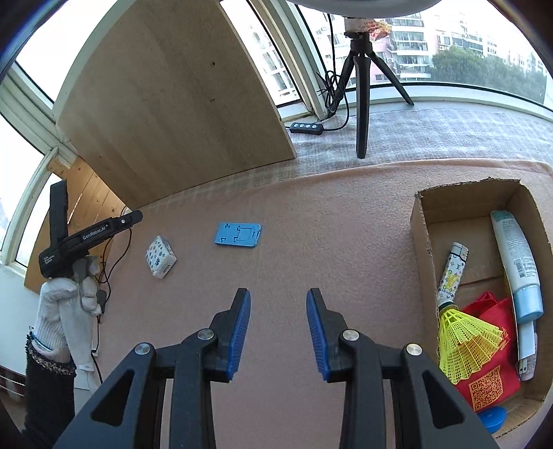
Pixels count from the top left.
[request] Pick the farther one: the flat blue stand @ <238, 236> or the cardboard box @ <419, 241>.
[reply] The flat blue stand.
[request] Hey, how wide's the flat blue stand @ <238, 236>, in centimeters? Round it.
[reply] Around 4 centimeters.
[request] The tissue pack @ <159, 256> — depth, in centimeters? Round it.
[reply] Around 35 centimeters.
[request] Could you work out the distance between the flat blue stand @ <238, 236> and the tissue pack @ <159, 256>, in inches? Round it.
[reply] Around 6 inches.
